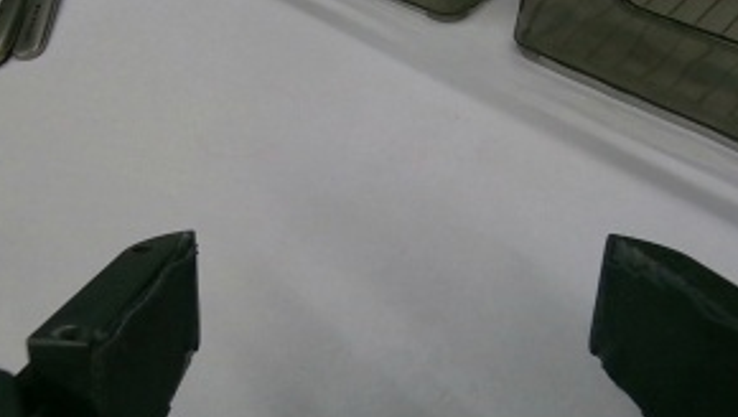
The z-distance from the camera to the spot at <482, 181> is 17 cm.
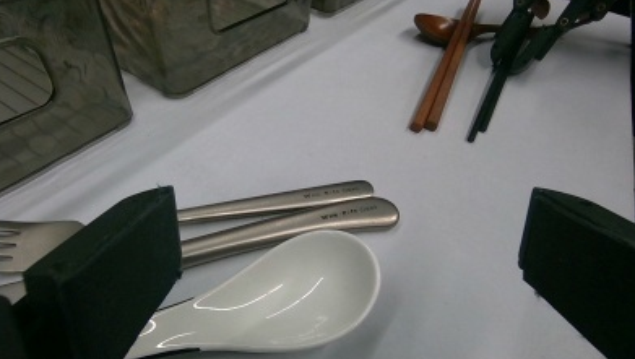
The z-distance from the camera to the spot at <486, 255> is 17 cm.
